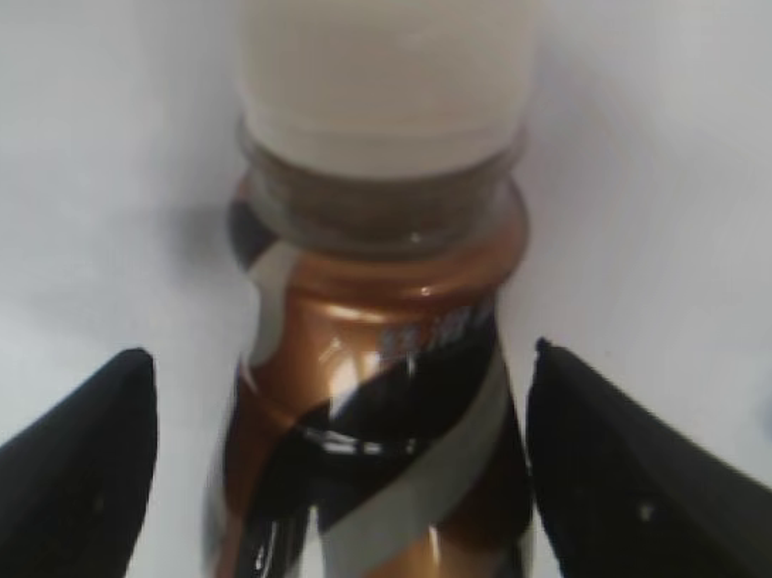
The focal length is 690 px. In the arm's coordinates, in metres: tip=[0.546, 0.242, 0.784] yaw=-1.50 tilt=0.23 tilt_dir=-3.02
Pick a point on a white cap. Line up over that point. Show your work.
White cap: at (381, 0)
Spot straight below the gripper: (344, 397)
Gap right in the picture ~ 0.005 m
Gap up in the picture ~ 0.064 m
Picture right, in the arm's axes = (cos(yaw), sin(yaw)) = (cos(-1.50), sin(-1.50)) = (0.071, -0.997)
Picture up, in the arm's axes = (-sin(yaw), cos(yaw)) = (0.997, 0.071)
Move = gap right * picture right + gap up * picture up = 0.005 * (0.071, -0.997) + 0.064 * (0.997, 0.071) = (0.064, 0.000) m
Goal = tip + move = (0.546, 0.242) + (0.064, 0.000) = (0.610, 0.242) m
Length of the move = sqrt(0.064**2 + 0.000**2) = 0.064 m
Lined up already (within 0.02 m)? 0.064 >= 0.02, so no
